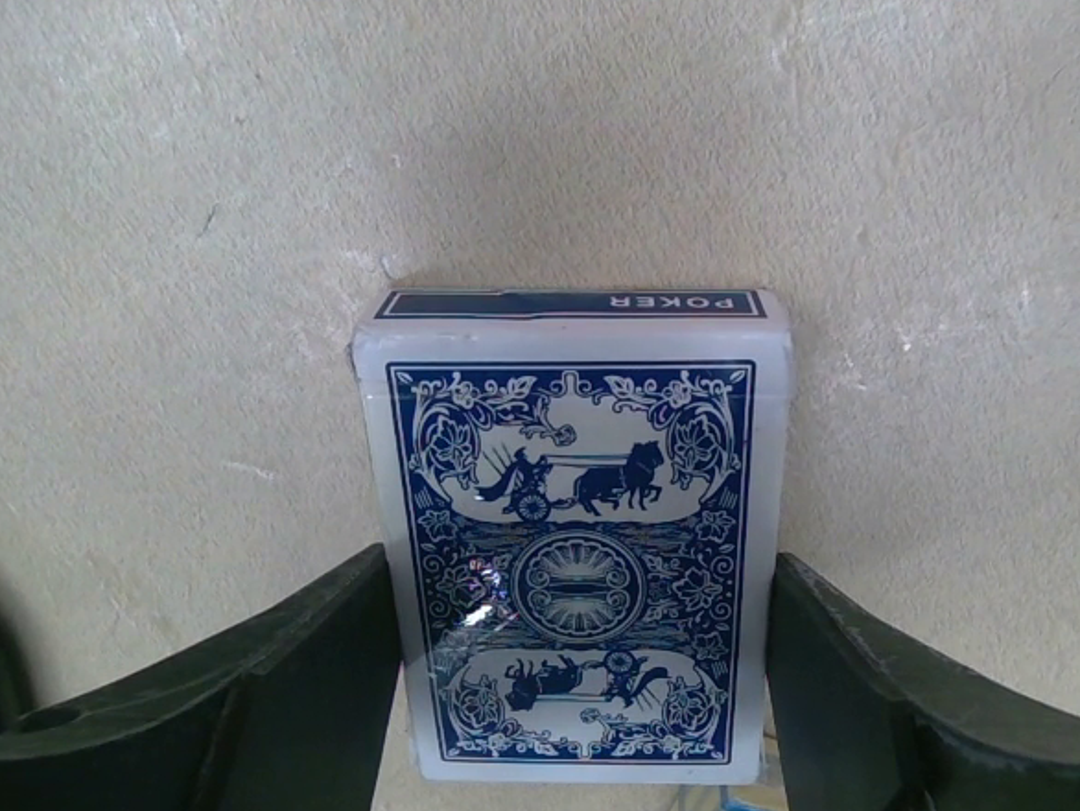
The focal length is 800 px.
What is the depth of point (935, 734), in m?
0.07
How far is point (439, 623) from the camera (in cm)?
13.7
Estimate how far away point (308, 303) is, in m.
0.13
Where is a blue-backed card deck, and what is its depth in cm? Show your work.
Position in the image: (579, 410)
Edges: (386, 537), (774, 537)
Size in pixels = 774 - 386 = 388 px
True size ≈ 6.4 cm
Distance from the camera = focal length × true size / size in pixels = 800 × 6.4 / 388 = 13.2 cm
